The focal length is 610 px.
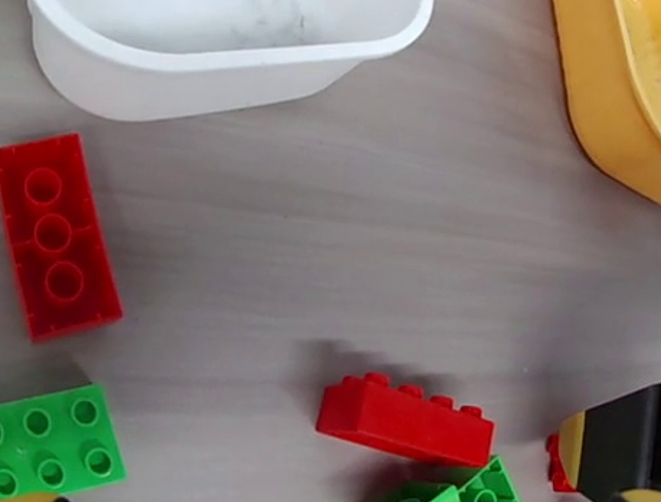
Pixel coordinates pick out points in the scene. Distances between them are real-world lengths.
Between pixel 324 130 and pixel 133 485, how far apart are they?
17.2 cm

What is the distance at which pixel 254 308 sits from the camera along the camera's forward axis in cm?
23.2

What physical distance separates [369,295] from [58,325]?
0.133 m

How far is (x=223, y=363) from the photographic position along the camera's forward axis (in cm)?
22.1

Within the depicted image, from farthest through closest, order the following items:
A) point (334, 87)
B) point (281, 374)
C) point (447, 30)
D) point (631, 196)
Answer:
point (631, 196) > point (447, 30) > point (334, 87) > point (281, 374)

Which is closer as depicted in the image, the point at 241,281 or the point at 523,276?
the point at 241,281

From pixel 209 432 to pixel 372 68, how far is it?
192mm

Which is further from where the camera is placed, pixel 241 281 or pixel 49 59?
pixel 241 281

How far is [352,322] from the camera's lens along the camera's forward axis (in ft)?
0.832

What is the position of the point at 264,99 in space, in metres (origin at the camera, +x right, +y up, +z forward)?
(-0.027, 0.062, 0.244)

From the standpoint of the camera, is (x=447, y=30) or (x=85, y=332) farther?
(x=447, y=30)

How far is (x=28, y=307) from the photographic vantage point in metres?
0.173

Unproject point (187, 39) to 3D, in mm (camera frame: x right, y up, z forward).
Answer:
(-61, 91, 245)

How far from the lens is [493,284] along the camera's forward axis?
302mm

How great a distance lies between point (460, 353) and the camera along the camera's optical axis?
0.279 metres

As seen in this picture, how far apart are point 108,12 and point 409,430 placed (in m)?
0.206

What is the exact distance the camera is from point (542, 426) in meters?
0.296

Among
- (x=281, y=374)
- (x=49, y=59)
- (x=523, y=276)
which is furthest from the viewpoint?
(x=523, y=276)

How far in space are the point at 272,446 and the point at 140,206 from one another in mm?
103

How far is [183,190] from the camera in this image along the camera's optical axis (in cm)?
23.0

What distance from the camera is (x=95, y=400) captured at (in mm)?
174

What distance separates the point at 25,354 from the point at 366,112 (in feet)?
0.621

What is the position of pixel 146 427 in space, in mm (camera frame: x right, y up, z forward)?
(-64, -62, 199)
